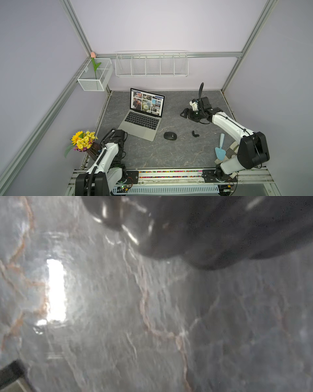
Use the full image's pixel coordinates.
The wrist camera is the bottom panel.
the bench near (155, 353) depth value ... 9.9 centimetres.
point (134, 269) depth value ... 9.6 centimetres.
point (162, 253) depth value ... 9.7 centimetres.
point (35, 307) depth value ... 9.2 centimetres.
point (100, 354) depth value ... 9.6 centimetres.
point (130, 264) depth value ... 9.6 centimetres.
